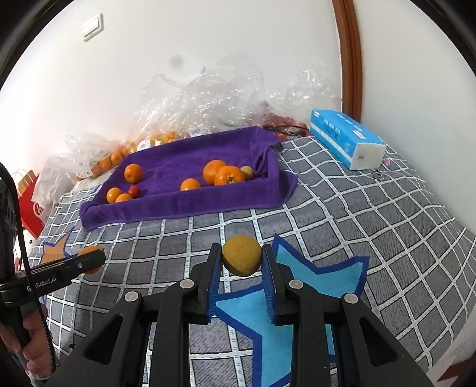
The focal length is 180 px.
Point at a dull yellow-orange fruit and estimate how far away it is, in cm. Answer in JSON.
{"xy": [242, 255], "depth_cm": 10.5}
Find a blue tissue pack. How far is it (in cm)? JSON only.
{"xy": [345, 143], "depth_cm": 25.9}
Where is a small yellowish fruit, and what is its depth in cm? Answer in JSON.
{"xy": [247, 172], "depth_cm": 27.1}
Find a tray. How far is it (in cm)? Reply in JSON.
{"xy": [190, 208], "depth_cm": 24.0}
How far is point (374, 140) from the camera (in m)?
0.24
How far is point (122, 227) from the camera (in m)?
0.25
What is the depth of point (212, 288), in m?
0.08
